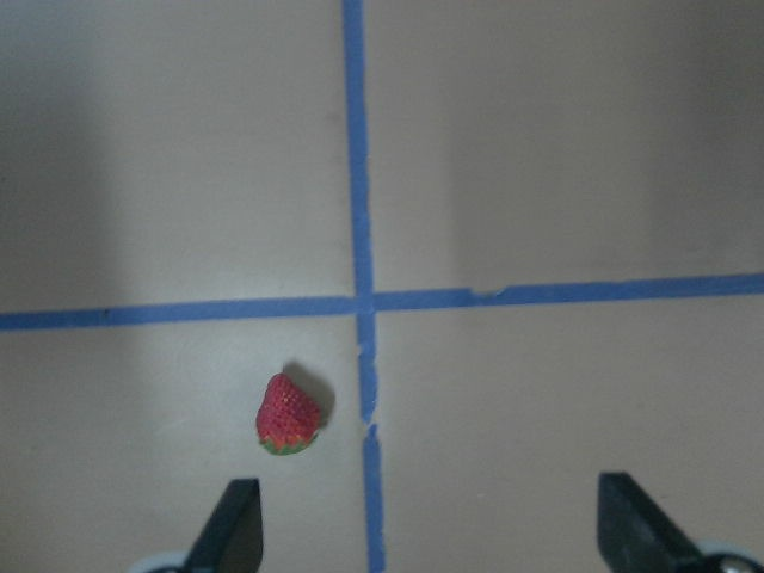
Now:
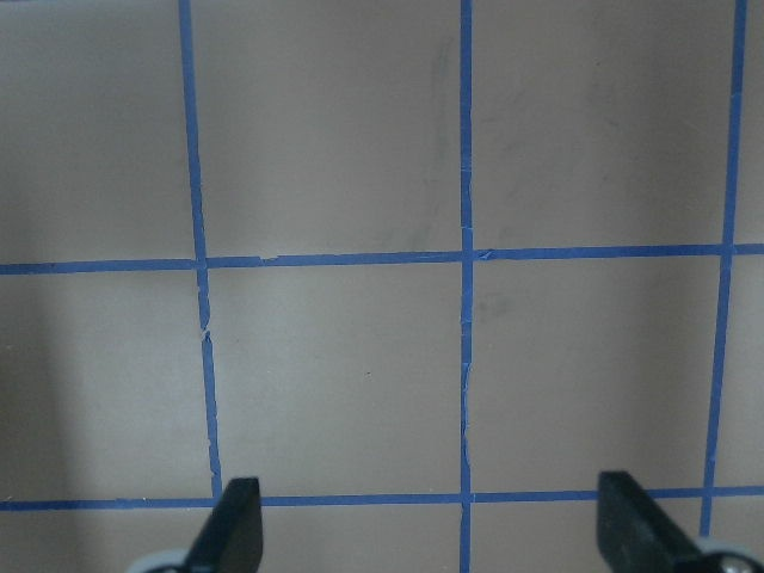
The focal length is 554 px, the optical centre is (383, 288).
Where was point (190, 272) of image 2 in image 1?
[344, 320]
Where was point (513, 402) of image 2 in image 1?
out of view
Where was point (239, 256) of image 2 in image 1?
[433, 289]
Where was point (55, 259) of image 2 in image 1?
[109, 301]
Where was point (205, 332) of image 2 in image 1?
[369, 427]
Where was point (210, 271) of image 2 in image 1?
[383, 316]
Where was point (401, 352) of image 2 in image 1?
[732, 460]
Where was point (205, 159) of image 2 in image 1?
[375, 113]
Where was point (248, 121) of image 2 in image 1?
[456, 38]
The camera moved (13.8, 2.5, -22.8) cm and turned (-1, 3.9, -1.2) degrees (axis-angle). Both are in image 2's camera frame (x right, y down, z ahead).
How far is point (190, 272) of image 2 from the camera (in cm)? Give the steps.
Match in image 1: (344, 320)
Lens distortion: small
Corrected for the turn = (344, 320) rotated by (1, -3.9, 1.2) degrees = (305, 309)
Shift in x = 305 − 190 = 115 px
Pixels from centre = 305 − 383 = -78 px
Depth = (focal length × move right − pixels from centre × move ahead) ÷ shift = (554 × 13.8 − (-78) × (-22.8)) ÷ 115 = (7645.2 − 1778.4) ÷ 115 = 5866.8 ÷ 115 = 51.0 cm
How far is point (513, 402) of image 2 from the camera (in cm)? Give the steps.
Match in image 1: out of view, so can't triangulate
Estimated depth ≈ 52.6 cm
